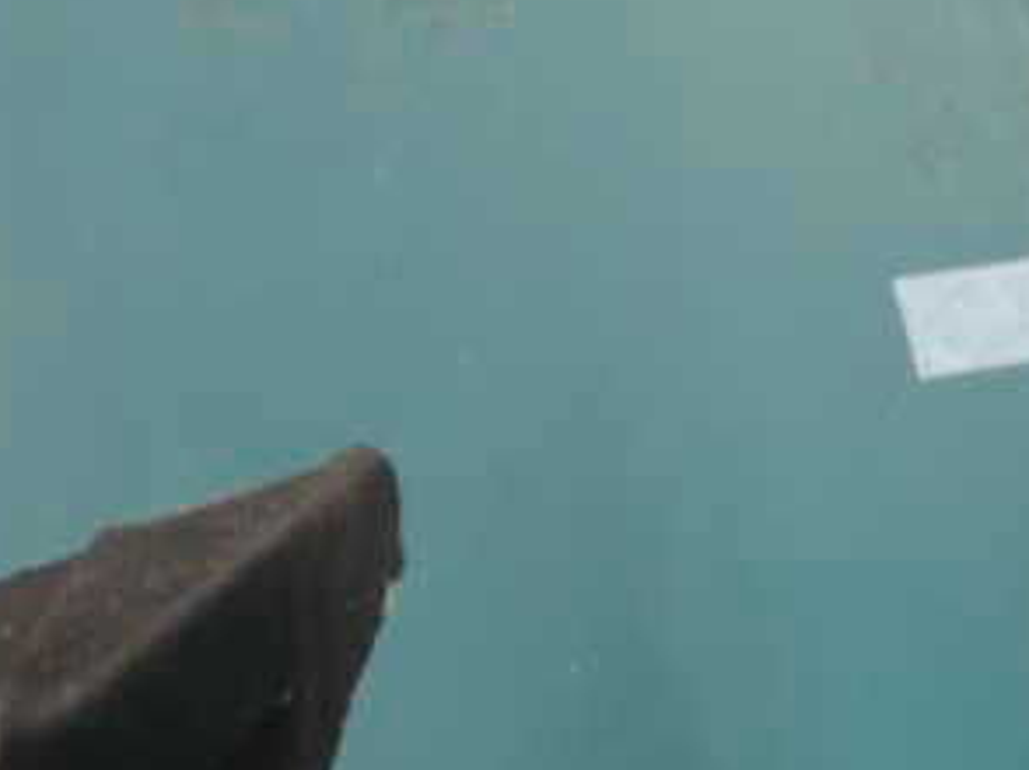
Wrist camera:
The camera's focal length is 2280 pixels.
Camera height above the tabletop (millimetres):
248
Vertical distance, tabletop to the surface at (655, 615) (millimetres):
0
